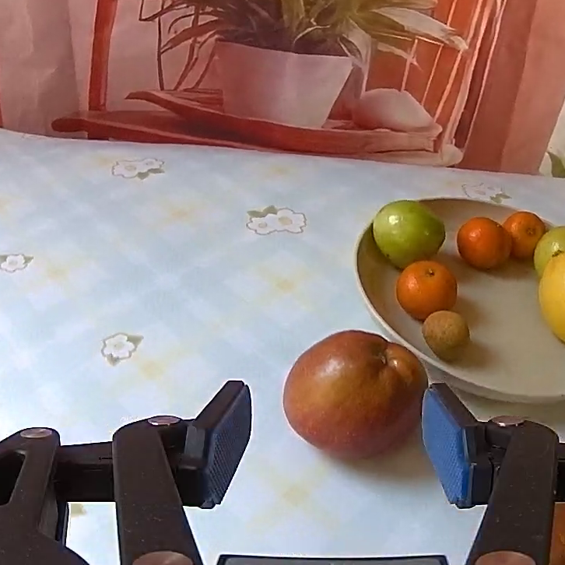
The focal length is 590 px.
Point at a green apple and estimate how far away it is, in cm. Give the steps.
Position in the image: (407, 231)
Edges: (384, 255), (429, 210)
Size in pixels = √((429 − 384)² + (255 − 210)²) = 64 px
Real size ≈ 4.2 cm
Distance from the camera = focal length × real size ÷ size in pixels = 590 × 4.2 ÷ 64 = 38.7 cm
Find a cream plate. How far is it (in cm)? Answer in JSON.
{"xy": [510, 361], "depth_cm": 34.3}
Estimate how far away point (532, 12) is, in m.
0.558
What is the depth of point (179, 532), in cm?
6.8
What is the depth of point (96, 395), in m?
0.288
